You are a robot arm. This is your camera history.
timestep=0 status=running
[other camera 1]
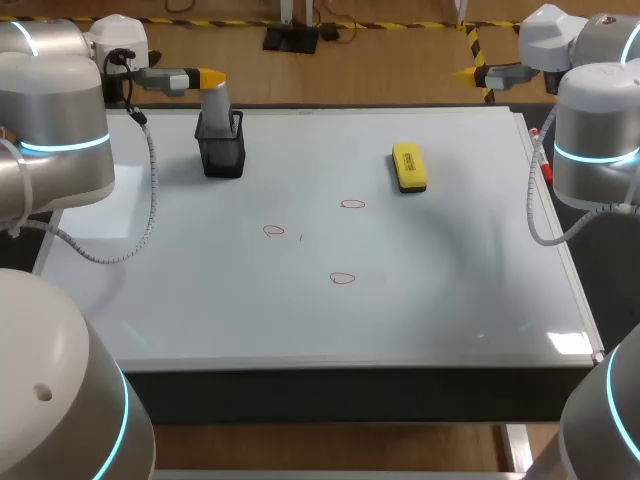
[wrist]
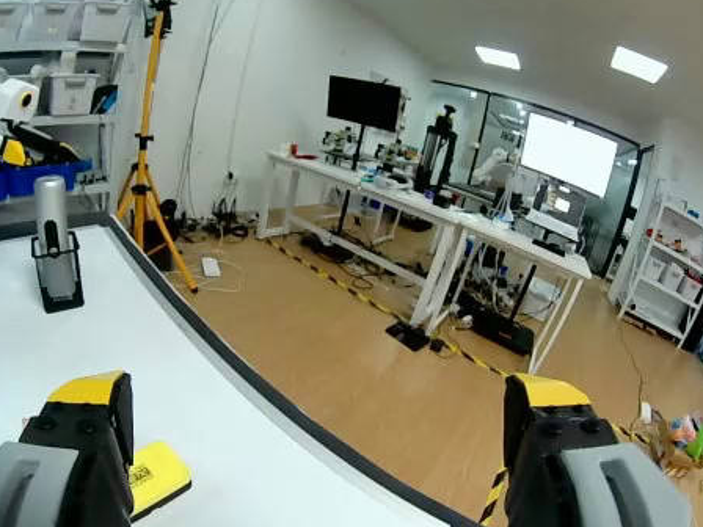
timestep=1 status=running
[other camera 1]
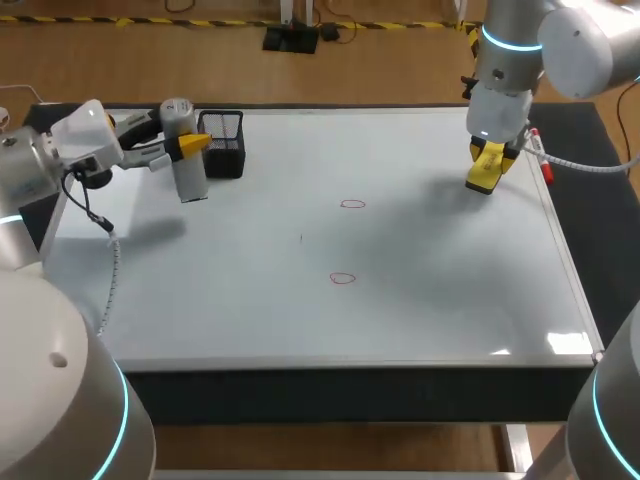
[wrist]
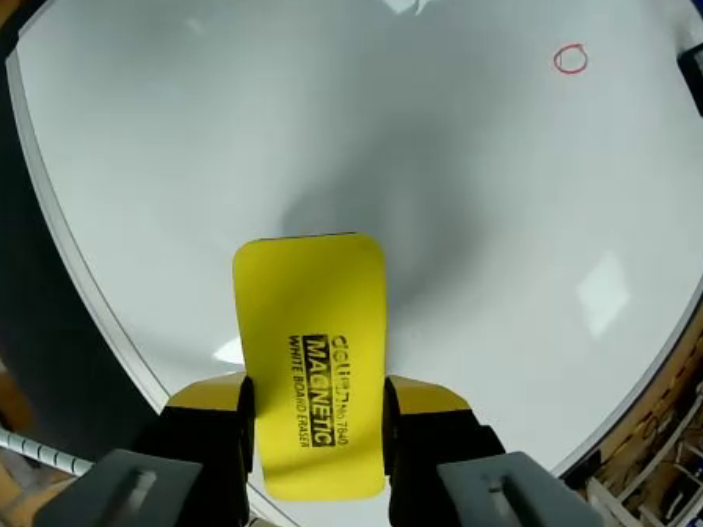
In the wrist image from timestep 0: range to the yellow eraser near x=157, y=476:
0.7 ft
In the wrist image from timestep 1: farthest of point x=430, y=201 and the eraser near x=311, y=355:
Point x=430, y=201
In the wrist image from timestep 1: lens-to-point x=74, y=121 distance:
0.5 ft
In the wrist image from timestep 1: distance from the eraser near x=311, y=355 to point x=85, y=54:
0.8 ft
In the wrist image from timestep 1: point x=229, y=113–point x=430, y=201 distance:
0.4 ft
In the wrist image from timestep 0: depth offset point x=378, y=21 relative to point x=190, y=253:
4.5 ft
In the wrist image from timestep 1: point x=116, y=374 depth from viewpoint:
0.5 ft
